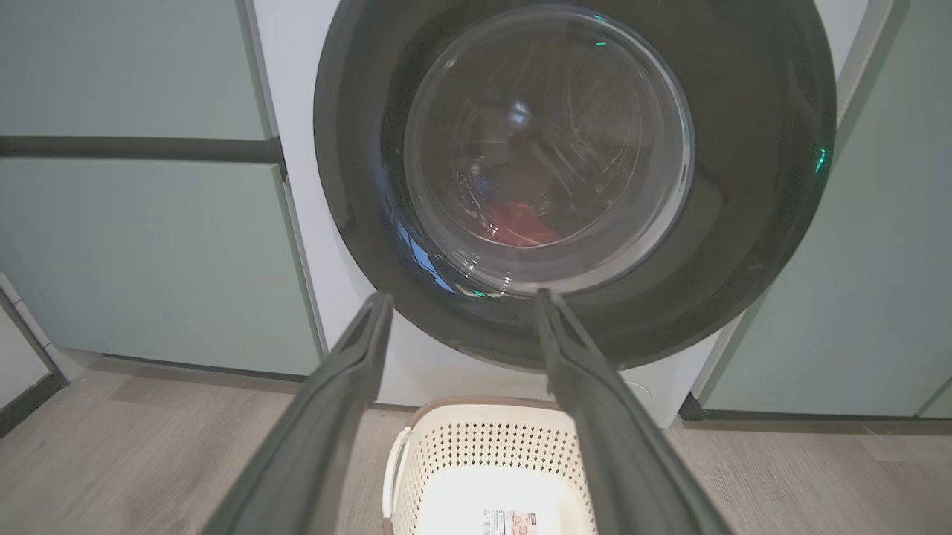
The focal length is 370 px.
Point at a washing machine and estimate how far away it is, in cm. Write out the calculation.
Position in the image: (570, 147)
Edges: (295, 212), (814, 212)
Apparent size = 814 − 295 = 519 px
Actual size ≈ 54.9 cm
Distance = focal length × actual size / apparent size = 370 × 54.9 / 519 = 39.1 cm
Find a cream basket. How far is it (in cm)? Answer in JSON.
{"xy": [484, 478], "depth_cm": 57.7}
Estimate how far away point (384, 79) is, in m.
0.366
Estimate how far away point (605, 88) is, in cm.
37.9
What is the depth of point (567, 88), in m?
0.385
